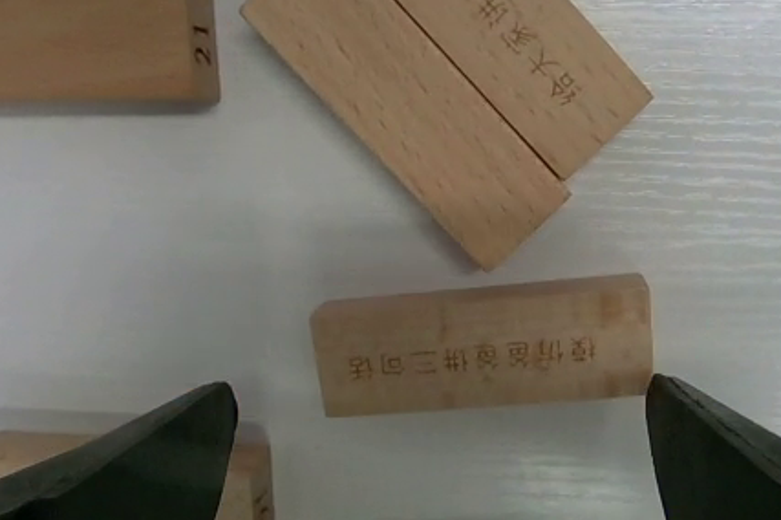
Operator: how far in front of the tool tip is the long block at (x=72, y=39), along the approach
(in inches) Digits only.
Robot: 2.4
Operator: how far ahead of the gripper tips is the light-tan wood block at (x=320, y=8) along its axis
(in inches) Digits only.
Robot: 2.3
Operator: What left-right shift would put the TCP in line with the long block at (x=72, y=39)? (in inches) Digits only. Use signs: + is right.
Robot: -3.1
